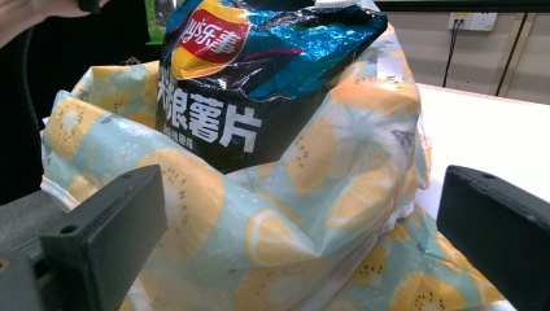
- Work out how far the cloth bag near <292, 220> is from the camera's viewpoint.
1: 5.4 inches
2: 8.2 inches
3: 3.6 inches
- 3: 3.6 inches
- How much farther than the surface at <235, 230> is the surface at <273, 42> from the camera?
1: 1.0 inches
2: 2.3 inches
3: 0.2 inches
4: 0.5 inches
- 2: 2.3 inches
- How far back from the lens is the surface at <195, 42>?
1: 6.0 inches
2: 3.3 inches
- 1: 6.0 inches
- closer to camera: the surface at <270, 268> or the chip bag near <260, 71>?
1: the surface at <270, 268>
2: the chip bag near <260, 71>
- 1: the surface at <270, 268>
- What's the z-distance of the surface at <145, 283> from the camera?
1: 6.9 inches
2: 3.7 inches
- 2: 3.7 inches
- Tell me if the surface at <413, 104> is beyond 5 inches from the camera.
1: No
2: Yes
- 1: No
